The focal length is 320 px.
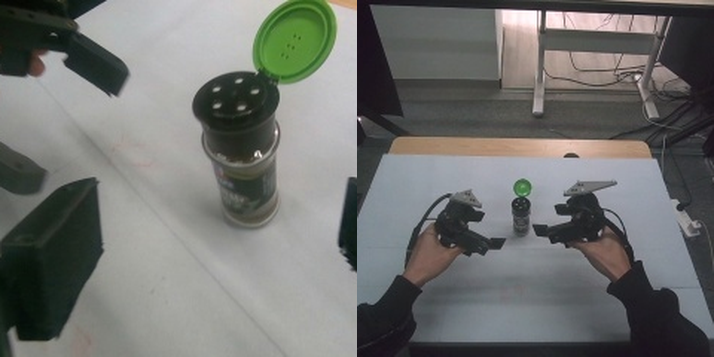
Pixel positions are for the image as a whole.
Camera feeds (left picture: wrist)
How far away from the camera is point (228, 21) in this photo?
37.4 cm

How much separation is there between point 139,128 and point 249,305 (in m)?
0.187

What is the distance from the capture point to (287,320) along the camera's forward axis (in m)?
0.186

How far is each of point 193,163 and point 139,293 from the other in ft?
0.366

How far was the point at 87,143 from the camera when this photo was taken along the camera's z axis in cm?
31.5

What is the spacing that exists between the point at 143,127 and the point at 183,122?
39mm

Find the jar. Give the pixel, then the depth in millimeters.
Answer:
(244, 174), 171 millimeters

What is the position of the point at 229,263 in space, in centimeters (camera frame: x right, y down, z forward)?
(3.4, 5.7, 21.4)

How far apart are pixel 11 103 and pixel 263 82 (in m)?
0.335

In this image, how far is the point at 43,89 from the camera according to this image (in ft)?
1.263

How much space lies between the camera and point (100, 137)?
1.033 ft

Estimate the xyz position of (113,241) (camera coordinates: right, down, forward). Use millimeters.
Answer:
(-48, 48, 246)

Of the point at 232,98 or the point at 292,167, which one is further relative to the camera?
the point at 292,167

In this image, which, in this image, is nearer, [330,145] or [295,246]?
[295,246]

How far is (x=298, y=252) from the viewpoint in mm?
207

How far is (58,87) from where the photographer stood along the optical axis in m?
0.381

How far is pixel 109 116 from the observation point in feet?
1.082

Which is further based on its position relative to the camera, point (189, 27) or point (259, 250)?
point (189, 27)
